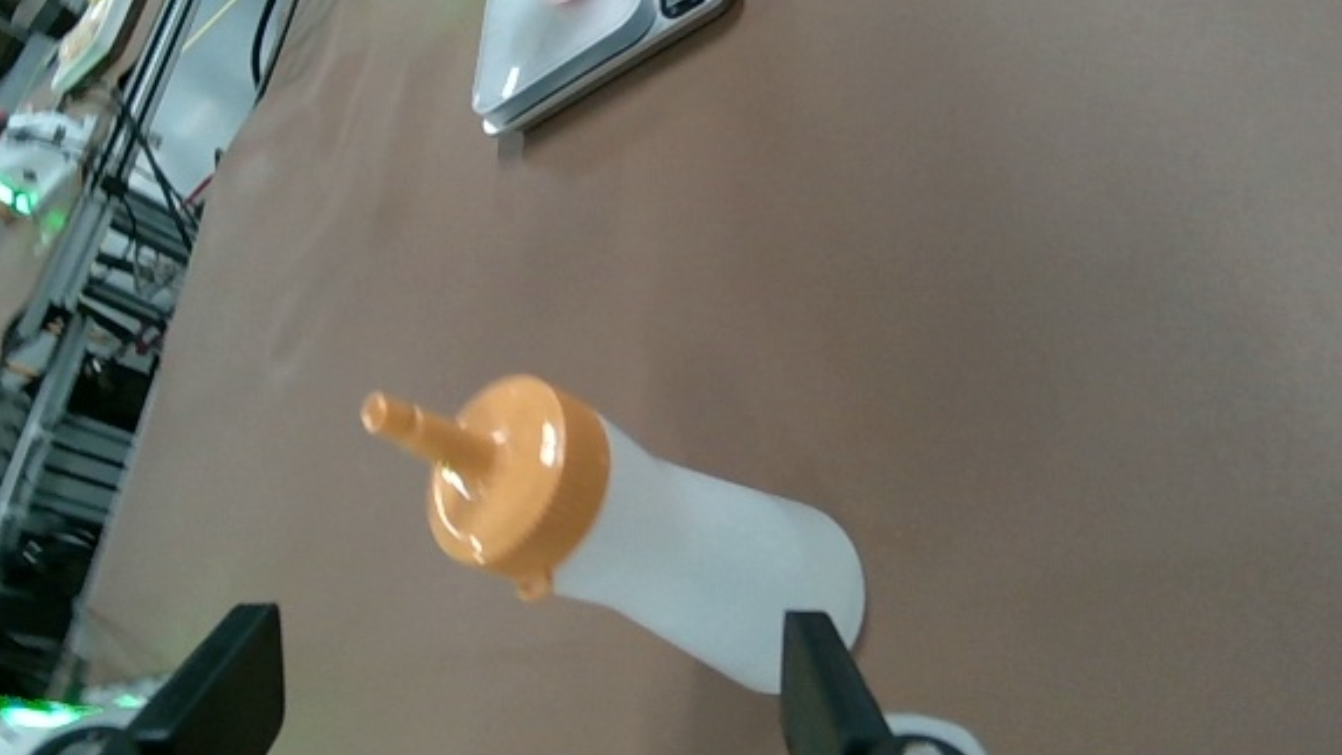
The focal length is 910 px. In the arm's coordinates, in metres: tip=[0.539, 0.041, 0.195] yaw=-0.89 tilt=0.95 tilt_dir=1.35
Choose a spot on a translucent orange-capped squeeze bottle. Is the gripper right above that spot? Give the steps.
Translucent orange-capped squeeze bottle: at (543, 496)
Going straight down, the gripper lands at: (961, 734)
Offset right in the image ≈ -0.038 m
Offset up in the image ≈ 0.046 m
Image right, in the arm's axes = (cos(yaw), sin(yaw)) = (cos(-0.89), sin(-0.89)) = (0.629, -0.777)
Image up, in the arm's axes = (-sin(yaw), cos(yaw)) = (0.777, 0.629)
Move = offset right * image right + offset up * image up = -0.038 * (0.629, -0.777) + 0.046 * (0.777, 0.629) = (0.012, 0.058) m
Target = tip + move = (0.539, 0.041) + (0.012, 0.058) = (0.551, 0.099) m
Distance to move = sqrt(0.012^2 + 0.058^2) = 0.059 m
Lined up (within 0.02 m)? 0.059 >= 0.02, so no
